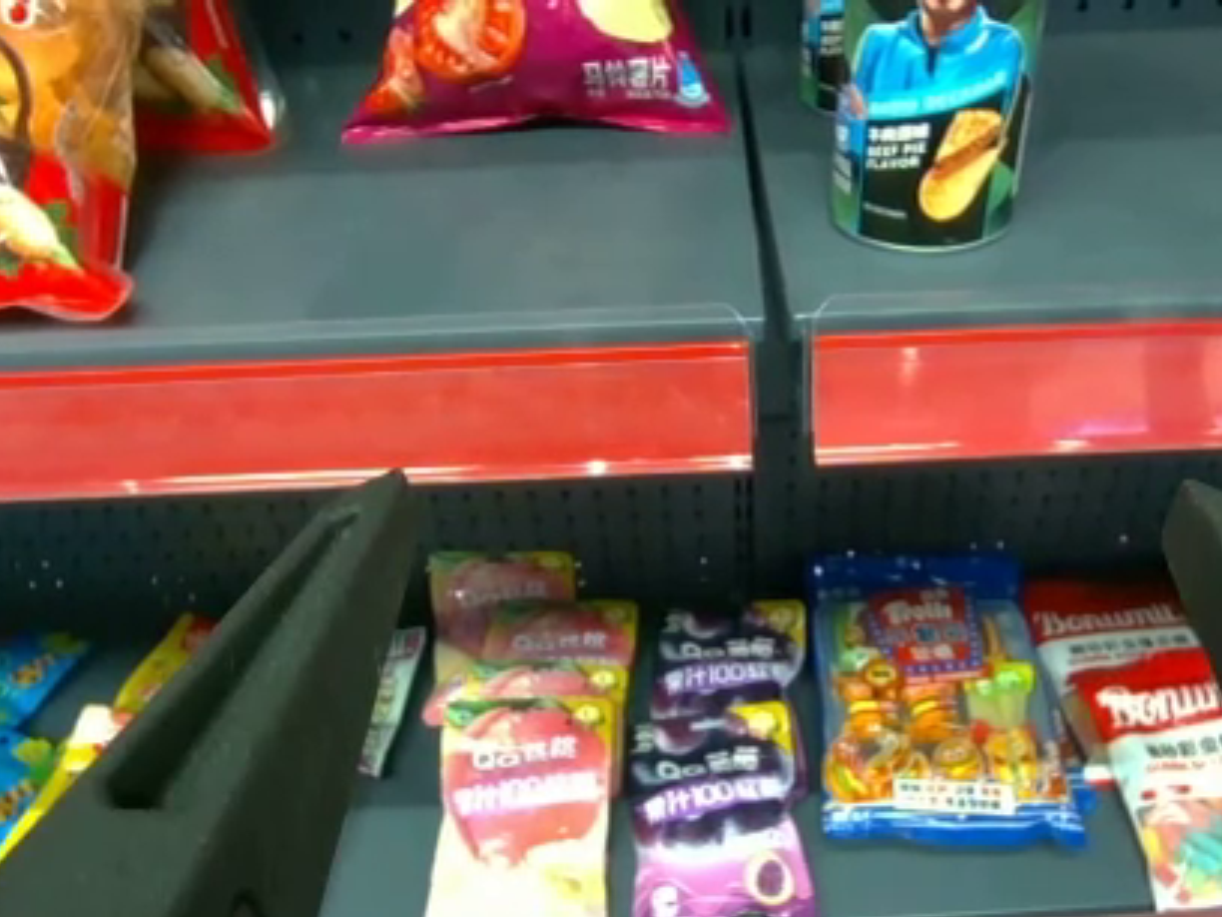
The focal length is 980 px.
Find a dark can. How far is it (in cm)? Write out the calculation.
Position in the image: (932, 121)
Edges: (837, 114), (1022, 129)
Apparent size = sqrt((1022 - 837)^2 + (129 - 114)^2) = 186 px
Physical size: about 6.1 cm
Distance from the camera = focal length * physical size / apparent size = 980 * 6.1 / 186 = 32.1 cm
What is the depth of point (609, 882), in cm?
60.1
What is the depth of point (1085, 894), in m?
0.595
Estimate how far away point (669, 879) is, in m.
0.592
